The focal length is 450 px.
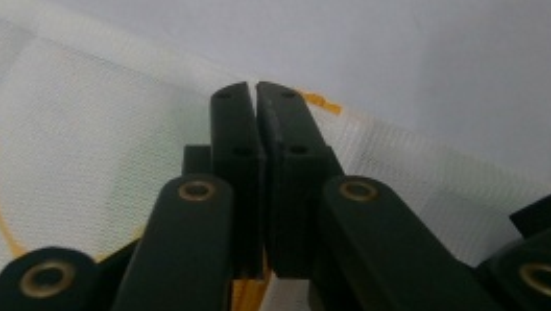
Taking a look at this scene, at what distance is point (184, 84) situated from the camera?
11.5cm

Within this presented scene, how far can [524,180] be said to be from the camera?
4.74 inches

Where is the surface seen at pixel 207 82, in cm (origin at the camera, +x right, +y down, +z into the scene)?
(-1.8, -1.9, 11.6)

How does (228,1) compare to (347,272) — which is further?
(228,1)

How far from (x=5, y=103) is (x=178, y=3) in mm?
53

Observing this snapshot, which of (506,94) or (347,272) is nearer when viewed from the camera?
(347,272)

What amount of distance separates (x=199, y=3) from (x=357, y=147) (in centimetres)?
5.9

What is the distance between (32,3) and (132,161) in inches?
2.16

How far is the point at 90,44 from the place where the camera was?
11.5 centimetres

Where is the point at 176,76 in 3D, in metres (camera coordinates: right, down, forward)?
(-0.026, -0.021, 0.116)

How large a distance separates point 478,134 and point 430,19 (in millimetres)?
35

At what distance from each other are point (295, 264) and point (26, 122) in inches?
3.04

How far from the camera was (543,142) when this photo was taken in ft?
0.412

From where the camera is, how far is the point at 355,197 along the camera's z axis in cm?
6.8

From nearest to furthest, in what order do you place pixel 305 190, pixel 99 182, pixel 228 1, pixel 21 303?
pixel 21 303
pixel 305 190
pixel 99 182
pixel 228 1

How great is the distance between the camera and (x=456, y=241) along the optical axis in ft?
0.372

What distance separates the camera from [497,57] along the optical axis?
13.2 cm

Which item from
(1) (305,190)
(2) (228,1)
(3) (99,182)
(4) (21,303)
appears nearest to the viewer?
(4) (21,303)

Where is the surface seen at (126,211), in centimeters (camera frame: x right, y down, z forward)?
(-3.5, 1.3, 10.4)

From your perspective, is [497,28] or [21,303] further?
[497,28]

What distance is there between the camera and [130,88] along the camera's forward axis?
0.113 meters

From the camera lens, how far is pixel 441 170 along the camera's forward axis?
0.386 feet
